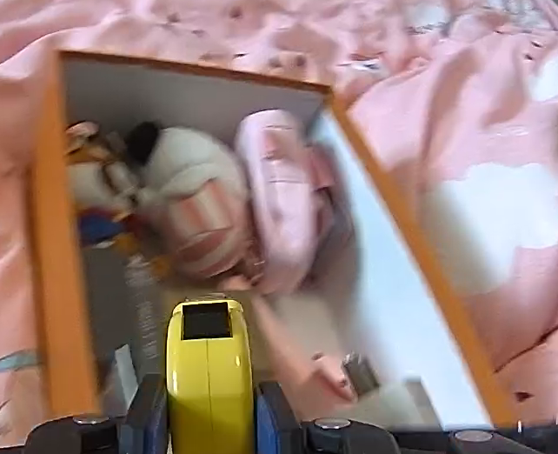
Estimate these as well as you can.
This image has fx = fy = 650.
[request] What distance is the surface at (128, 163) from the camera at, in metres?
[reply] 0.426 m
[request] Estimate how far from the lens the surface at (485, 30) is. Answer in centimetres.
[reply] 89.3 cm
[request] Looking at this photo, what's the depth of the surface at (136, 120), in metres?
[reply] 0.449 m
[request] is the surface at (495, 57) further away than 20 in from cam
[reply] yes
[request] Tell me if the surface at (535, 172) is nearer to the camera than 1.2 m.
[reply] yes
